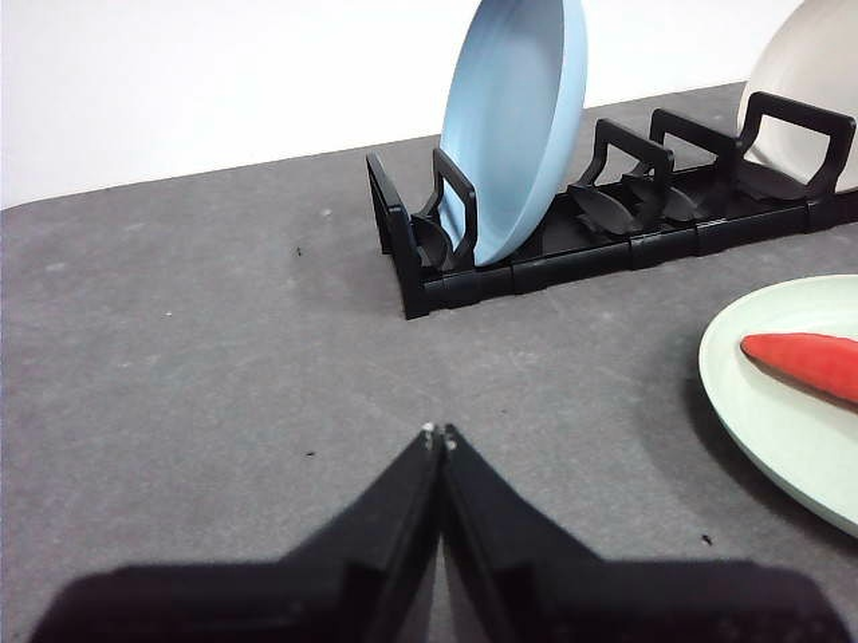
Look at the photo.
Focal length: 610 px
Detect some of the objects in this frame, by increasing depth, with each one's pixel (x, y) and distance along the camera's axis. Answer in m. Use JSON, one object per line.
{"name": "cream plate", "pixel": [806, 442], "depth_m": 0.277}
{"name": "red toy chili pepper", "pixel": [822, 362], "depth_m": 0.290}
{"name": "light blue plate", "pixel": [515, 103], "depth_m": 0.427}
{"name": "black dish rack", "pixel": [629, 209], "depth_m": 0.484}
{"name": "cream plate", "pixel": [813, 58], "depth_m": 0.502}

